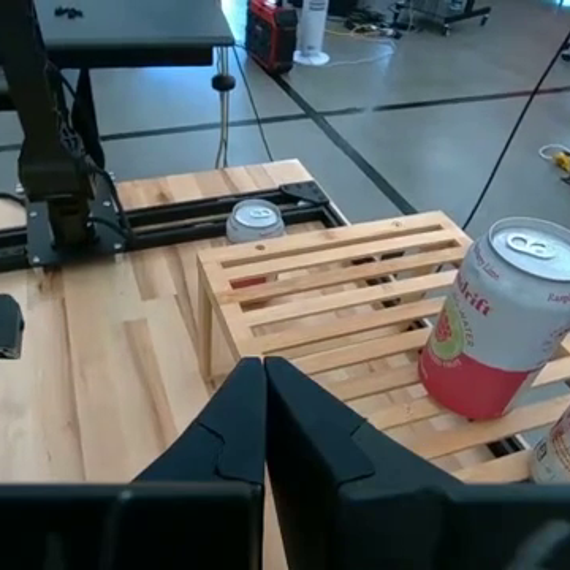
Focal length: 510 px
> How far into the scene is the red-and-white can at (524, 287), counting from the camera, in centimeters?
approximately 26.4 centimeters
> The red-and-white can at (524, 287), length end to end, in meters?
approximately 0.128 meters
